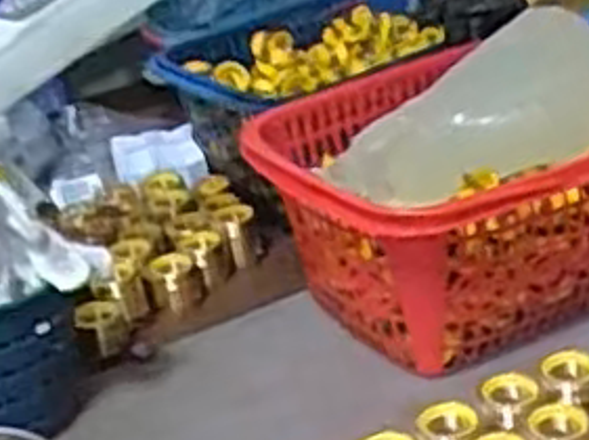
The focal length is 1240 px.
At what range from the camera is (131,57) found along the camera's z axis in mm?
1113

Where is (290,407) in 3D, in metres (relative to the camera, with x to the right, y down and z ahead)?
(-0.002, 0.097, 0.647)

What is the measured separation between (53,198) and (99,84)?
0.244 metres

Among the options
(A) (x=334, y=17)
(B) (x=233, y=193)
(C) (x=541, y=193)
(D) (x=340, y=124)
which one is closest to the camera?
(C) (x=541, y=193)

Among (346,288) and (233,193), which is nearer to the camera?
(346,288)

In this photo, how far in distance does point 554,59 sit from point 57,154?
444mm

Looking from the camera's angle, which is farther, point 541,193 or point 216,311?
point 216,311

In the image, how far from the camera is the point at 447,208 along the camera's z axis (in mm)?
616

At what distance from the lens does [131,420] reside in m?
0.672

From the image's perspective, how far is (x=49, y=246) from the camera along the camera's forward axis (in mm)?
641

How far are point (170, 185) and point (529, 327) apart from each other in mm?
295

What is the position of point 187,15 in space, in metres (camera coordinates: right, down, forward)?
(-0.097, -0.185, 1.116)

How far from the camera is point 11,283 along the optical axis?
64.9 centimetres

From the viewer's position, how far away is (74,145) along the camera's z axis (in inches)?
39.17

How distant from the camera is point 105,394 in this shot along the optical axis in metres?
0.705

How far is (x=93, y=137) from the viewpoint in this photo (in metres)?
0.982

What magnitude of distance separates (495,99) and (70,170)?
39.2 cm

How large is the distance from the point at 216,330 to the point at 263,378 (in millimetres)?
87

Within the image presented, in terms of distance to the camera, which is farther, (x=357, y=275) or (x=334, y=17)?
(x=334, y=17)

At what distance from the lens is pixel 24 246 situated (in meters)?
0.640

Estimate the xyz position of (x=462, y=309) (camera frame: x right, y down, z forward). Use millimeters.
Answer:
(89, 47, 652)

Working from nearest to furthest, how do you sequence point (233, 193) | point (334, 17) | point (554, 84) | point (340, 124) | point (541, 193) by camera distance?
point (541, 193) → point (554, 84) → point (340, 124) → point (233, 193) → point (334, 17)
